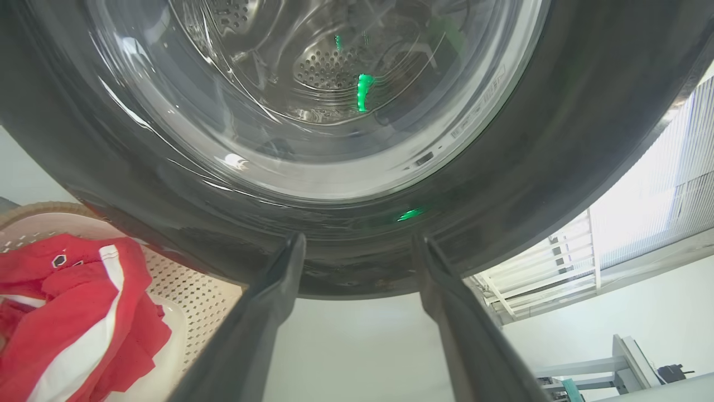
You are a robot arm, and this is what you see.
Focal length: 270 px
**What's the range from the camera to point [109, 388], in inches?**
Depth: 12.4 inches.

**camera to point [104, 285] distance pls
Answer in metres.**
Approximately 0.258 metres.

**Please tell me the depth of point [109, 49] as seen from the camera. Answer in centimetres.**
About 19.9 centimetres from the camera.

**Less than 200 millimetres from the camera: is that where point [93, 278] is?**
no

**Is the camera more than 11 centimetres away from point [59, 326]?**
yes

